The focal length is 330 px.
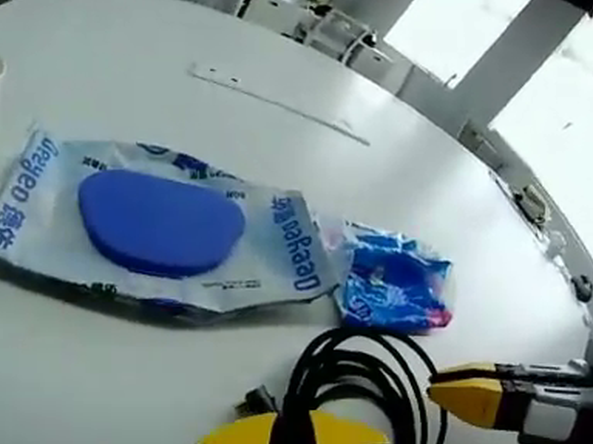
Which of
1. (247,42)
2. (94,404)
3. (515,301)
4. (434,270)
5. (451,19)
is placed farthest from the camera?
(451,19)

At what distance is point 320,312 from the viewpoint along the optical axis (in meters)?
0.211

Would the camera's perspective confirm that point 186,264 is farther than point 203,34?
No

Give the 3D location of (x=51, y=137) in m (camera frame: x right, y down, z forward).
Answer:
(-0.162, -0.064, 0.169)

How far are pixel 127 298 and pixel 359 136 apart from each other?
1.464 ft

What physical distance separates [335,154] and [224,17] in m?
0.645

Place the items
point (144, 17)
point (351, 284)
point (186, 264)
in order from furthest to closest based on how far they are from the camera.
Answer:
point (144, 17) → point (351, 284) → point (186, 264)

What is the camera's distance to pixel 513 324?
37.8 cm

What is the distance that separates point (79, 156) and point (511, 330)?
518 millimetres

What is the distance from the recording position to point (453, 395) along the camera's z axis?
6.25 inches

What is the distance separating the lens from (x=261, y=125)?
0.358 meters

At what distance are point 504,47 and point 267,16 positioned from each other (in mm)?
2269

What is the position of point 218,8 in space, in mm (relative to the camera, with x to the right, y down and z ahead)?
(-234, -676, 837)

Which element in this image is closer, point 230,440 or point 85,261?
point 230,440

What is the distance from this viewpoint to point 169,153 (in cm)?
22.6

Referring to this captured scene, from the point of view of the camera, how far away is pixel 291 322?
0.193 metres

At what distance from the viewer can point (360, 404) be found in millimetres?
173

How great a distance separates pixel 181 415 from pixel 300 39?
355.8cm

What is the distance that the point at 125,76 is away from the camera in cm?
30.0

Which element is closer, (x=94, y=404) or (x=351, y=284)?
(x=94, y=404)

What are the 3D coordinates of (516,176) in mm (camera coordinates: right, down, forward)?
(1741, -431, 2163)

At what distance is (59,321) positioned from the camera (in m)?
0.120

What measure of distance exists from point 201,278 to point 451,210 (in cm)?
48.2
